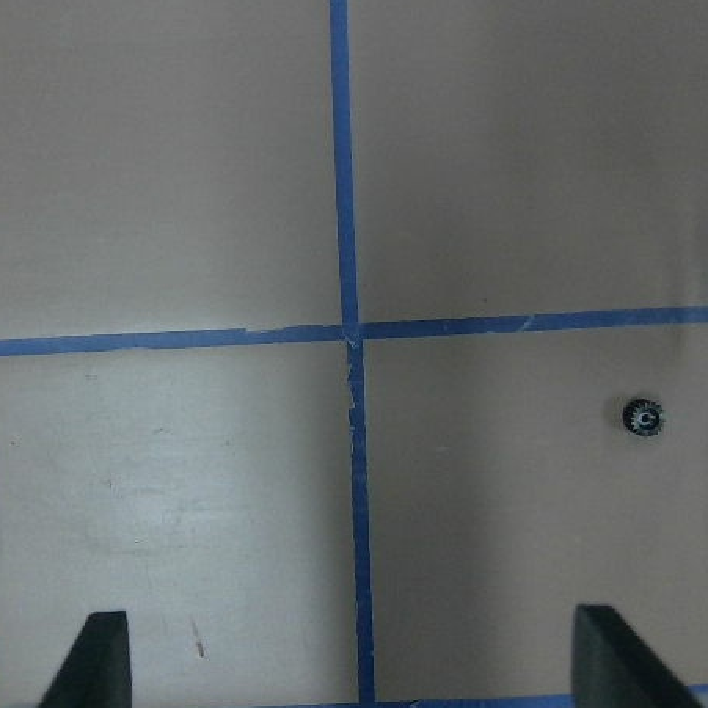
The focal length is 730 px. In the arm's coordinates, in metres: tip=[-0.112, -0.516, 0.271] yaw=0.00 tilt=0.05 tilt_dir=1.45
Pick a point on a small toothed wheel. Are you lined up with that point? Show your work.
Small toothed wheel: pixel (642, 415)
Spot straight below the gripper: (311, 429)
Offset right in the picture ≈ 0.196 m
Offset up in the picture ≈ 0.005 m
Picture right, in the arm's axes = (cos(yaw), sin(yaw)) = (cos(0.00), sin(0.00)) = (1.000, 0.000)
Picture up, in the arm's axes = (-sin(yaw), cos(yaw)) = (0.000, 1.000)
Move = offset right × picture right + offset up × picture up = 0.196 × (1.000, 0.000) + 0.005 × (0.000, 1.000) = (0.196, 0.005) m
Target = tip + move = (-0.112, -0.516) + (0.196, 0.005) = (0.084, -0.511) m
Length of the move = √(0.196² + 0.005²) = 0.196 m
Lined up (within 0.02 m)? 0.196 ≥ 0.02, so no
